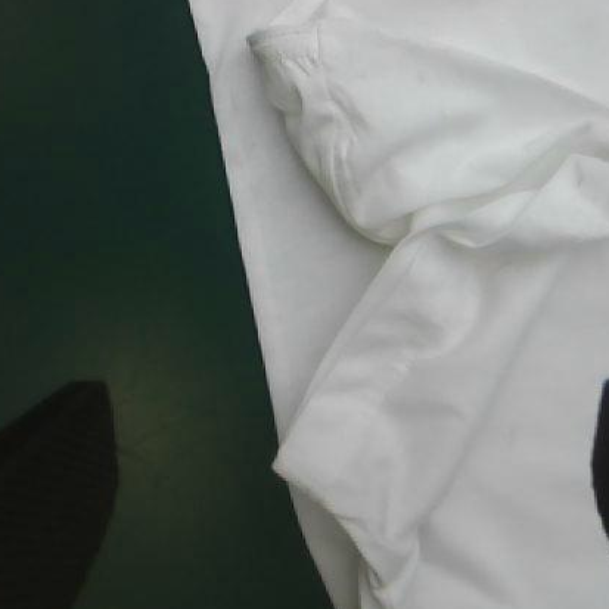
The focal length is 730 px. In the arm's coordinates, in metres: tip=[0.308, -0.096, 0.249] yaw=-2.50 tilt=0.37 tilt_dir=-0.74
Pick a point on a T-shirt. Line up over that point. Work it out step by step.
T-shirt: pixel (566, 114)
Going straight down, the gripper lands at: (386, 331)
Offset right in the picture ≈ 0.068 m
Offset up in the picture ≈ 0.075 m
Picture right, in the arm's axes = (cos(yaw), sin(yaw)) = (cos(-2.50), sin(-2.50)) = (-0.801, -0.598)
Picture up, in the arm's axes = (-sin(yaw), cos(yaw)) = (0.598, -0.801)
Move = offset right × picture right + offset up × picture up = 0.068 × (-0.801, -0.598) + 0.075 × (0.598, -0.801) = (-0.010, -0.101) m
Goal = tip + move = (0.308, -0.096) + (-0.010, -0.101) = (0.298, -0.197) m
Distance to move = √((-0.010)² + (-0.101)²) = 0.101 m
Lined up already (within 0.02 m)? 0.101 ≥ 0.02, so no
